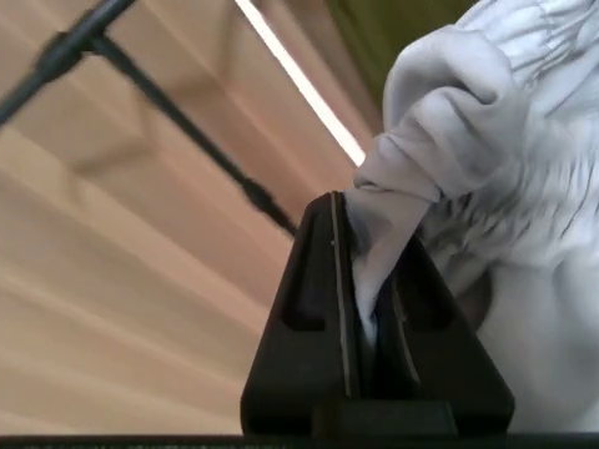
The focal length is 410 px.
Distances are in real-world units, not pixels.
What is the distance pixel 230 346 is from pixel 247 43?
2.478 ft

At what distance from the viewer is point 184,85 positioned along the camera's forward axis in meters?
0.70

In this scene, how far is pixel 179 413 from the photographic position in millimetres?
1167

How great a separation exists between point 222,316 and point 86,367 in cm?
32.1

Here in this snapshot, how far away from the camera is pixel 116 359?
980 millimetres

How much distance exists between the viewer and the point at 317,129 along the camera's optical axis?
30.60 inches

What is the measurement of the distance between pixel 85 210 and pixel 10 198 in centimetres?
11.3

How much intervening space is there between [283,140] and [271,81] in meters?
0.13

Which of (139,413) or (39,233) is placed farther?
(139,413)

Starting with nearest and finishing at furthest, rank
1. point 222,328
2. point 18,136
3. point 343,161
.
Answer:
1. point 18,136
2. point 343,161
3. point 222,328

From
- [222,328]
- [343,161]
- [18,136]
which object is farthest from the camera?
[222,328]

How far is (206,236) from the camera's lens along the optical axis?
0.88 metres

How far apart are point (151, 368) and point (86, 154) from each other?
572 millimetres

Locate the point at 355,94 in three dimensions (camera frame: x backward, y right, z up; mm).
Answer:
(-755, 102, 241)

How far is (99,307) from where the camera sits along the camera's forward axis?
0.88 metres

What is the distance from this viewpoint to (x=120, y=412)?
1093 mm

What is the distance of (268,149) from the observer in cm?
83.4

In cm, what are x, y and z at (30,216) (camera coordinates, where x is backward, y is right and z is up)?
(-75.1, -47.5, 1.5)

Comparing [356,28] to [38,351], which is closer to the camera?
[356,28]

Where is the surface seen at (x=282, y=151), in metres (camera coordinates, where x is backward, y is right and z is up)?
(-0.842, -0.034, 0.149)

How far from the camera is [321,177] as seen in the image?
2.895 feet

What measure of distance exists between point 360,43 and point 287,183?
0.32 meters

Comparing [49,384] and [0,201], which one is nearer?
[0,201]
